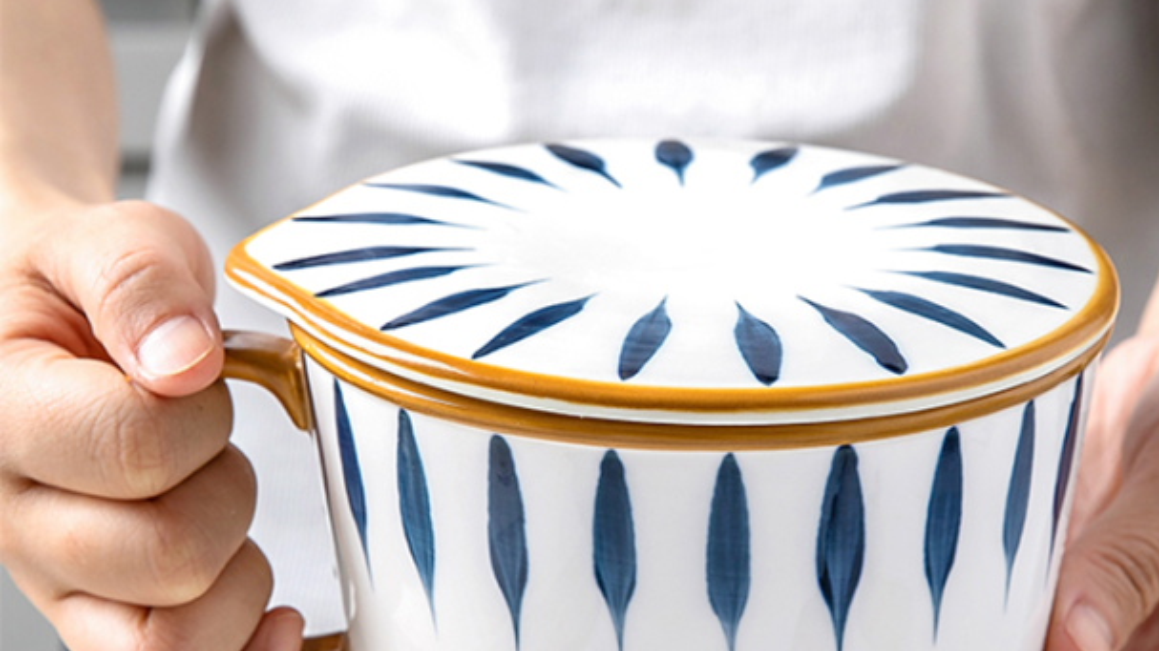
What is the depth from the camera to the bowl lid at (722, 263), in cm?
37.7
